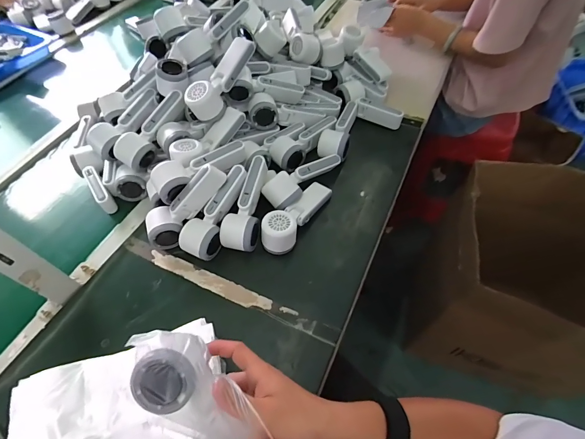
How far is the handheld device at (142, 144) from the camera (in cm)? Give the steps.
Edges: (177, 90), (127, 165)
Real size: about 16.9 cm
Apparent size = sqrt((177 - 127)^2 + (165 - 90)^2) = 90 px
Focal length: about 330 px
Distance = focal length * real size / apparent size = 330 * 16.9 / 90 = 62.0 cm
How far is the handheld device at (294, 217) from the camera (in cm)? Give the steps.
Edges: (317, 182), (266, 251)
Real size: about 14.8 cm
Apparent size = sqrt((317 - 266)^2 + (251 - 182)^2) = 86 px
Distance = focal length * real size / apparent size = 330 * 14.8 / 86 = 56.8 cm
